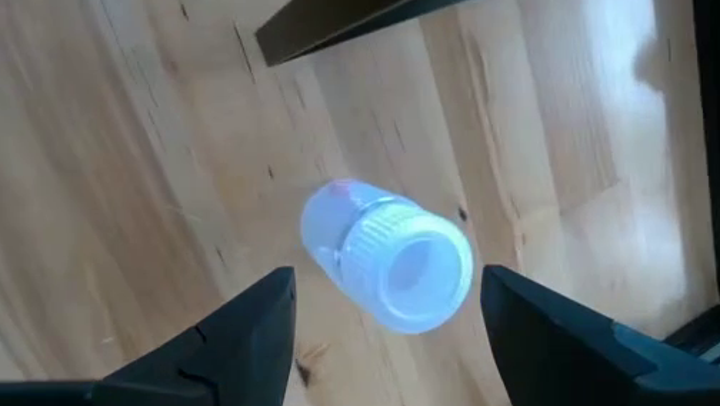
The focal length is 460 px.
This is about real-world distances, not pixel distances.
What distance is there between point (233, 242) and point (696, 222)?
25.1 cm

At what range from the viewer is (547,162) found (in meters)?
0.210

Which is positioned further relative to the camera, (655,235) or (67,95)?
(655,235)

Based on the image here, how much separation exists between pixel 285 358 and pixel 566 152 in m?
0.173

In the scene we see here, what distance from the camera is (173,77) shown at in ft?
0.475

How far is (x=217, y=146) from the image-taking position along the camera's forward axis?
15.4 cm

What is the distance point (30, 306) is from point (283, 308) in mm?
103

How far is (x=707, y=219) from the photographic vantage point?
0.262 m

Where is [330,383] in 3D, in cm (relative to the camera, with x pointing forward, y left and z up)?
(18.9, 1.2, -7.4)

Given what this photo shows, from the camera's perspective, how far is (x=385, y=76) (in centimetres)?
17.2

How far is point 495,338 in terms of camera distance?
3.86 inches

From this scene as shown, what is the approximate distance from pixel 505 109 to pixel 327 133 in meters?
0.079

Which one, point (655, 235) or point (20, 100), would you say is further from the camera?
point (655, 235)

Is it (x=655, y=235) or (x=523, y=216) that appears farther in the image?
(x=655, y=235)

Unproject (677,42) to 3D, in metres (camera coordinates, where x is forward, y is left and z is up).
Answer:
(0.227, -0.155, 0.078)

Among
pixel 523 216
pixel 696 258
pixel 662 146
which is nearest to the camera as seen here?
pixel 523 216

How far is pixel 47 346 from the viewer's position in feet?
0.477

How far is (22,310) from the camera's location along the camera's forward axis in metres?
0.141

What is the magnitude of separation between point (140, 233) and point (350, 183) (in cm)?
7.3

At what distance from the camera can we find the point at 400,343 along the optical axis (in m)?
0.199

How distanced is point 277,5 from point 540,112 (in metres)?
0.120

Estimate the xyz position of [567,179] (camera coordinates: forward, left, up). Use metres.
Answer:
(0.217, -0.097, 0.011)

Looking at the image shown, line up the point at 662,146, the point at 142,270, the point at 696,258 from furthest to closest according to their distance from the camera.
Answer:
the point at 696,258 → the point at 662,146 → the point at 142,270
